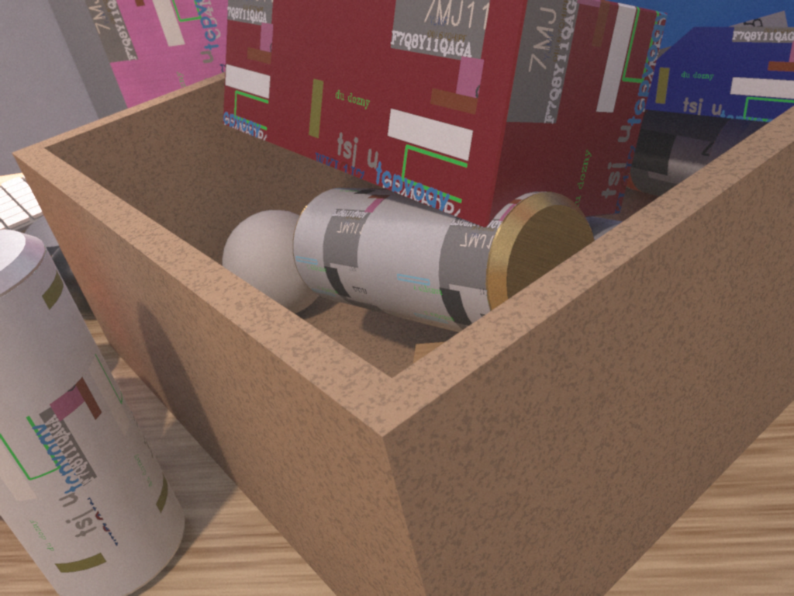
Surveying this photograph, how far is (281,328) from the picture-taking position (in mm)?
181

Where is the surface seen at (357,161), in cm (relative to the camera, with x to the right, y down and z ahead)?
(-1.5, -5.3, 28.0)

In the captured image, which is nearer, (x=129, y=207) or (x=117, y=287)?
(x=129, y=207)

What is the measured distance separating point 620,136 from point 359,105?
97mm

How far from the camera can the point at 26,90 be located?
8.835 ft

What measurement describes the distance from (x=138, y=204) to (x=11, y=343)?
194mm

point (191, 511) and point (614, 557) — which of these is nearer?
point (614, 557)

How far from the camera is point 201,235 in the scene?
42.1cm

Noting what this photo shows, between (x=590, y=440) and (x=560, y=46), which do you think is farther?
(x=560, y=46)

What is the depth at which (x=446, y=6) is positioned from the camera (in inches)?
9.19

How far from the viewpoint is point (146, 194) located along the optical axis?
1.289ft

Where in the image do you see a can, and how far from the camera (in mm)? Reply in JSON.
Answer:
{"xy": [430, 252], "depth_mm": 250}

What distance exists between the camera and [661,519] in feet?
0.802

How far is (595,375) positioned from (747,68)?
19.5cm

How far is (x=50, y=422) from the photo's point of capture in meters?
0.225

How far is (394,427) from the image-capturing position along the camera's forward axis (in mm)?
144

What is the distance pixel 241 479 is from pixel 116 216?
114mm

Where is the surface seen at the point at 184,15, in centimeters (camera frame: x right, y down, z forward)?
(-15.2, -20.2, 52.0)
